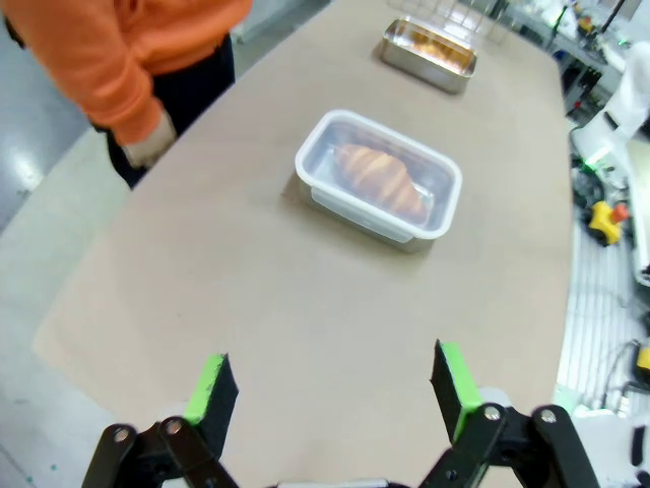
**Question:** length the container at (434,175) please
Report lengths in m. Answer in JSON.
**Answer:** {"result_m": 0.201}

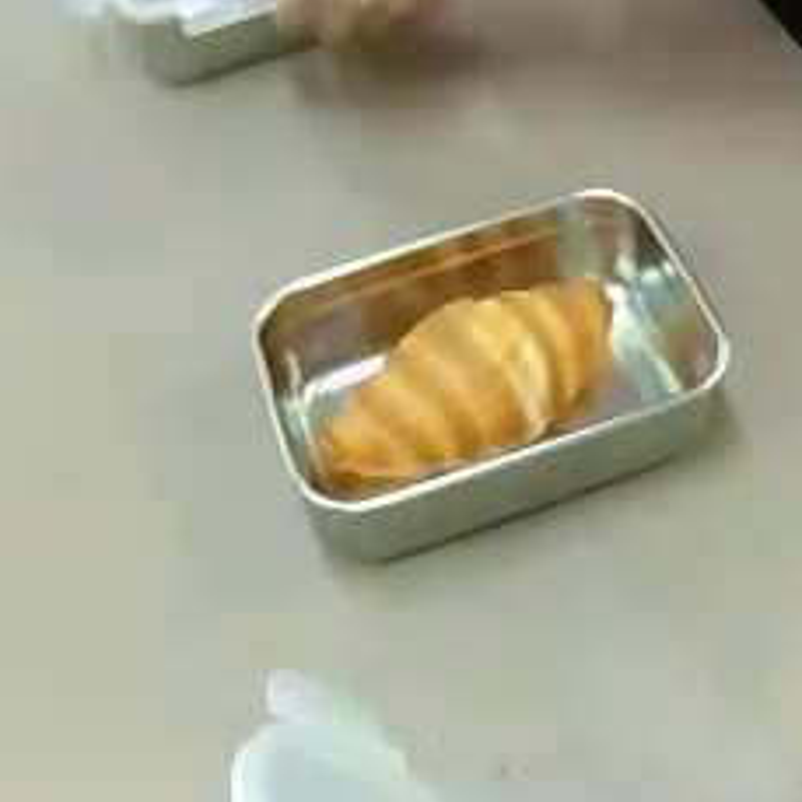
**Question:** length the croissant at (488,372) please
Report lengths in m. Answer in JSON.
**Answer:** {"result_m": 0.128}

